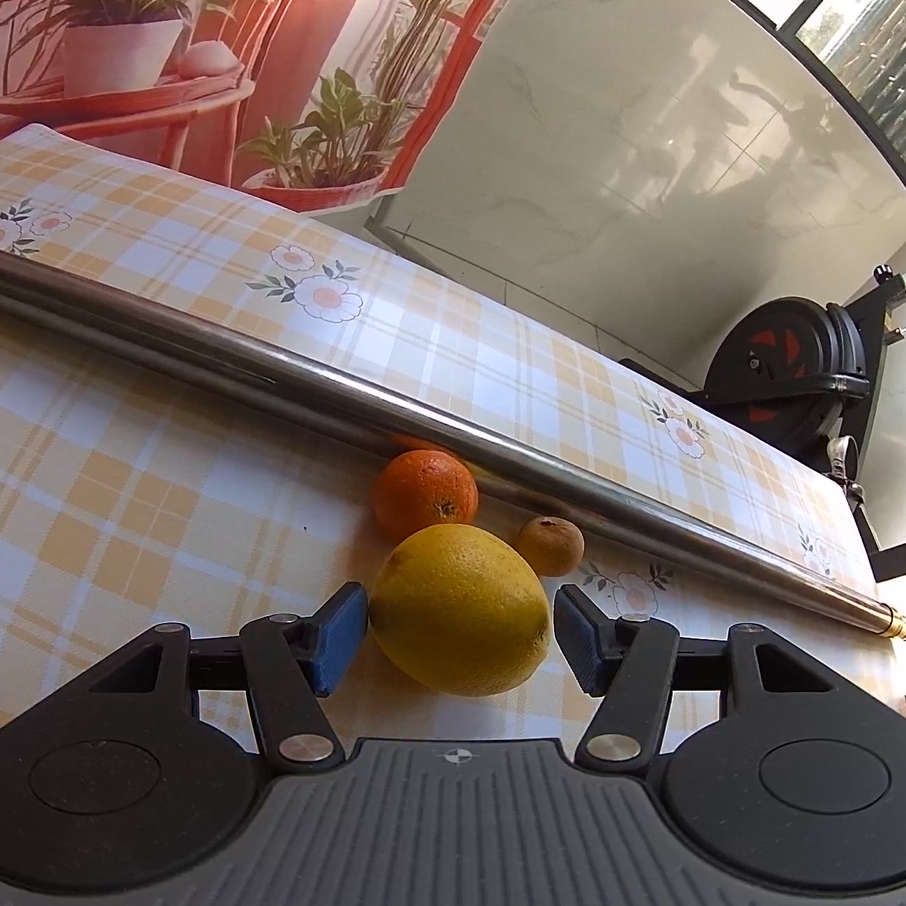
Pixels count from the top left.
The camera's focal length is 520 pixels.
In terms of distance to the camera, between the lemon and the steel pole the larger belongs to the steel pole.
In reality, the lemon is 57 mm wide.
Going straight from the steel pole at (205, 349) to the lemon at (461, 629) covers 143 mm.
